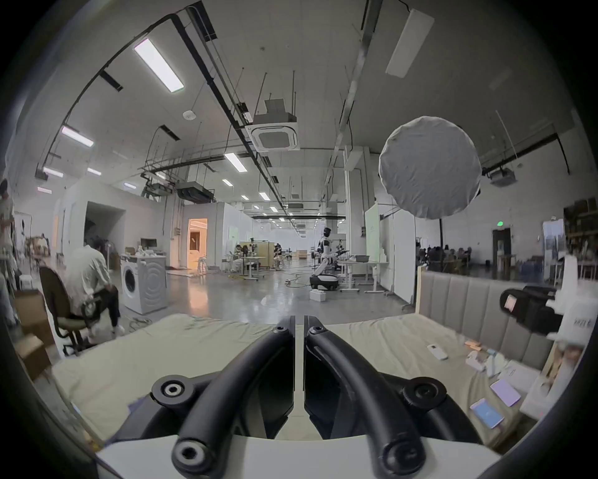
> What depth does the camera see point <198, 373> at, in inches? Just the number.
20.3
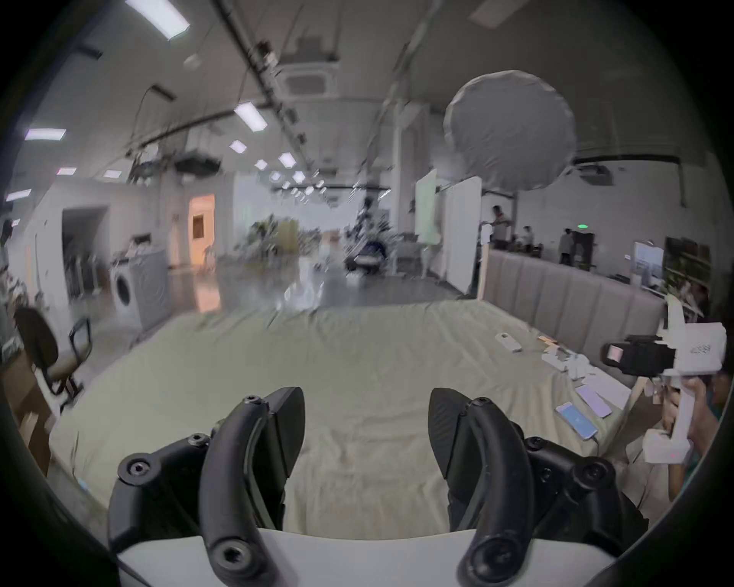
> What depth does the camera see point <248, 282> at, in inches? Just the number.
152.4
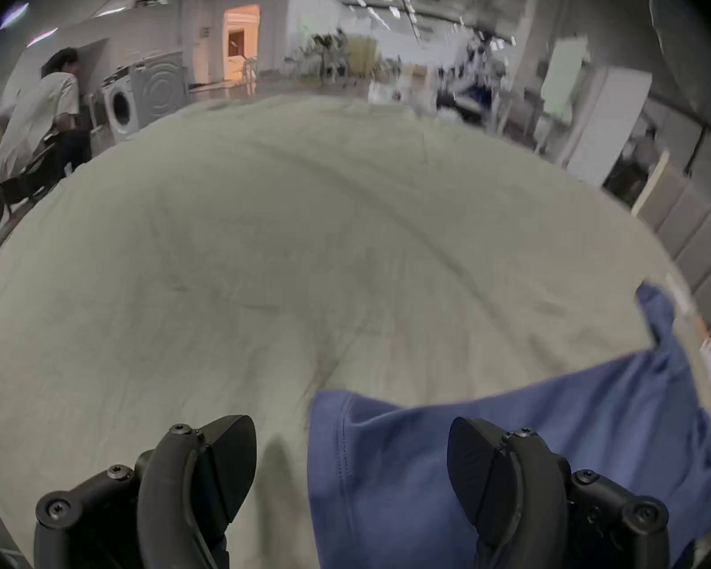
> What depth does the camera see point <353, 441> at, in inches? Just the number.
4.2
